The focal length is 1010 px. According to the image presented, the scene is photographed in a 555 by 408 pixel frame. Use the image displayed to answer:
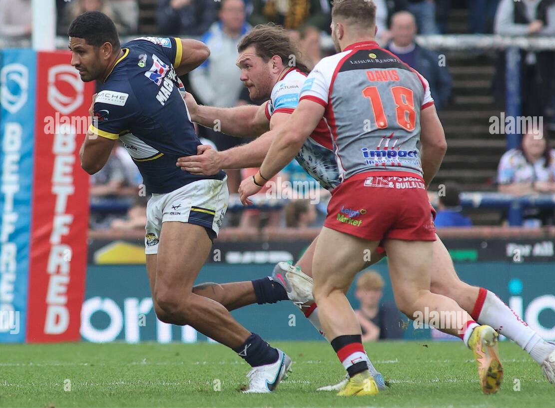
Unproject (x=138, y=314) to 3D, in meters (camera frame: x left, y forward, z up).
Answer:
(1.58, 11.51, -1.26)

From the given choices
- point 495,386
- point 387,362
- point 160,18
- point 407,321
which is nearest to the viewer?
point 495,386

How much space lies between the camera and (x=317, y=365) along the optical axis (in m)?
8.40

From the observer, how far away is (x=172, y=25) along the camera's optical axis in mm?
14120

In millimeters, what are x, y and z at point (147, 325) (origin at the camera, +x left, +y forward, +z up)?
(1477, 11510, -1386)

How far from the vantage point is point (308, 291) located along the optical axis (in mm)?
6769

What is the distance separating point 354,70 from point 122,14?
8548 millimetres

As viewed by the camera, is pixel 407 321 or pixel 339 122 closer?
pixel 339 122

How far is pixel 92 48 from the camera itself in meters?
6.52

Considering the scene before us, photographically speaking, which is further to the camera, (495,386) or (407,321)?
(407,321)

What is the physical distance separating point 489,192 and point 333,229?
7.14 metres

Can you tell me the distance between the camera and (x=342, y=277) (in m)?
6.05

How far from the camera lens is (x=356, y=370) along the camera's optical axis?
593 cm

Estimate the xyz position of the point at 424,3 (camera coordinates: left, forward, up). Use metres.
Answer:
(-2.10, 14.47, 2.87)

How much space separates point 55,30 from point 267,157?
775cm

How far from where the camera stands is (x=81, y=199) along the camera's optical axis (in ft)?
37.4

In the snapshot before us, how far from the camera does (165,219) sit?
6.66 m

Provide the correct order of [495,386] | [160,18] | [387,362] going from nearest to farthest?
[495,386]
[387,362]
[160,18]

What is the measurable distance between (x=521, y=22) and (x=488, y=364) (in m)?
9.31

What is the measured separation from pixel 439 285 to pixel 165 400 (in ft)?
6.04

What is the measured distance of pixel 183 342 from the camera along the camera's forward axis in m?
11.5

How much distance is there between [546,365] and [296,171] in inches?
272

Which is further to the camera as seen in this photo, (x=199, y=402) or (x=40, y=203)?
(x=40, y=203)
